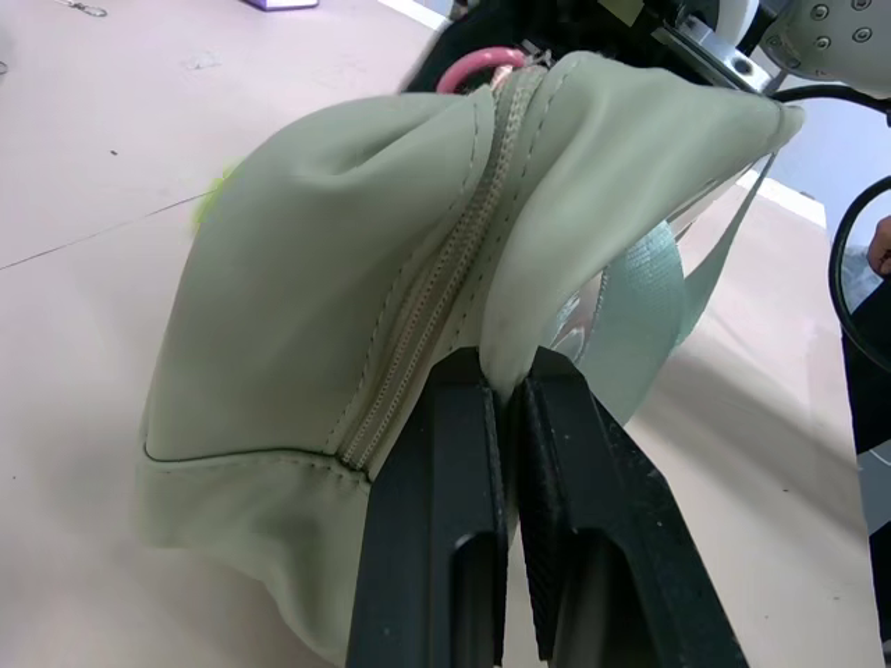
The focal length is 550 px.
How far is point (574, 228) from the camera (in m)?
0.08
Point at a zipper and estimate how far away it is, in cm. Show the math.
Position in the image: (425, 309)
Edge pixels: (357, 469), (532, 67)
Span in pixels = sqrt((532 - 357)^2 + (469 - 67)^2) = 438 px
Actual span ≈ 8.3 cm
Depth = focal length * actual span / span in pixels = 550 * 8.3 / 438 = 10.4 cm
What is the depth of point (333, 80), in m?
0.48
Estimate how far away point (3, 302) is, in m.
0.21
